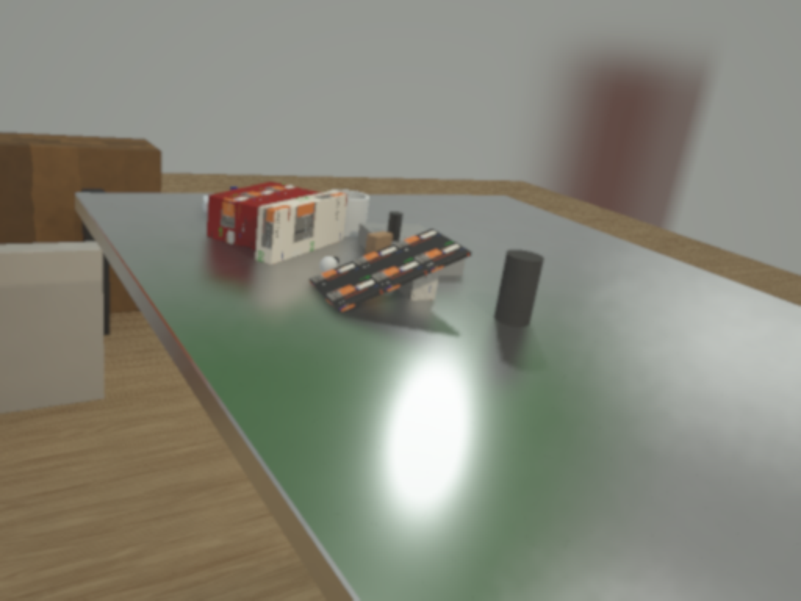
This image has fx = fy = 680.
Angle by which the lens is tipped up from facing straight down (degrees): 70
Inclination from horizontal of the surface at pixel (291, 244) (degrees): 90
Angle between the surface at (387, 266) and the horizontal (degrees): 22
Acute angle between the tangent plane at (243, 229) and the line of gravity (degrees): 0
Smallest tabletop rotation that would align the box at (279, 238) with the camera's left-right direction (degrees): 63
